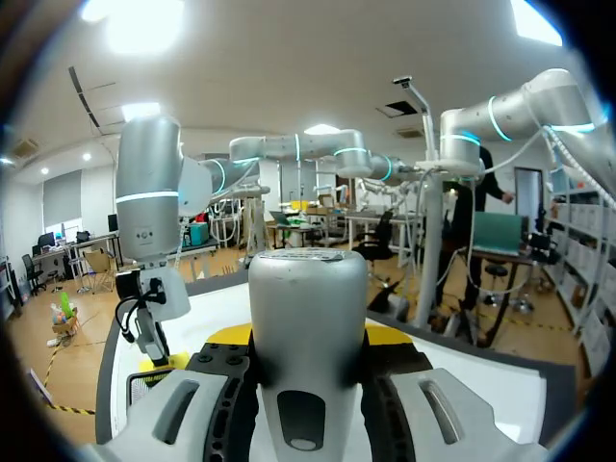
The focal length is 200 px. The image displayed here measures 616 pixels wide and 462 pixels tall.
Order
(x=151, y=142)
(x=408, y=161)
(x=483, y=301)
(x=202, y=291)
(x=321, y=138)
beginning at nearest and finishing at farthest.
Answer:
1. (x=151, y=142)
2. (x=202, y=291)
3. (x=321, y=138)
4. (x=483, y=301)
5. (x=408, y=161)

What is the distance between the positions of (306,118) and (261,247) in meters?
2.55

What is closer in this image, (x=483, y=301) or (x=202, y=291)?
(x=202, y=291)

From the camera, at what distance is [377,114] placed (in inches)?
118.21

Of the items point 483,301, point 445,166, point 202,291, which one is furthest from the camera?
point 483,301

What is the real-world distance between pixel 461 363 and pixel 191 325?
0.60m

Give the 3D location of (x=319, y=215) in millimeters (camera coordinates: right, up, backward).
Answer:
(133, 515, -4500)

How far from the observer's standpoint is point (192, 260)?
2.39 meters

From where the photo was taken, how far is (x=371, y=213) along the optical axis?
3.62 metres

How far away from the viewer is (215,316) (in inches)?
18.58

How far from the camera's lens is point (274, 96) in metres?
2.42

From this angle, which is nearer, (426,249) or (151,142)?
(151,142)

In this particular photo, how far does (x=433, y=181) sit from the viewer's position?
0.86 meters

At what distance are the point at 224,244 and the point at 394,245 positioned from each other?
12.531ft

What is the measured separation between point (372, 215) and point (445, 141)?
310.2cm

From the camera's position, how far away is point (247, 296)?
59.3 centimetres

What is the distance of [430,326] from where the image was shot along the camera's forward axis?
40.36 inches

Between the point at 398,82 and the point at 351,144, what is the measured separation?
0.40 meters

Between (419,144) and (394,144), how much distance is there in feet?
2.33

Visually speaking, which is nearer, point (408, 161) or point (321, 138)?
point (321, 138)

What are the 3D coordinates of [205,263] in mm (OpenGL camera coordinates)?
(-858, -199, -1461)

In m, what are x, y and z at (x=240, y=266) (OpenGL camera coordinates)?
(-0.938, -0.357, -2.492)

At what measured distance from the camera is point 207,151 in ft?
14.74
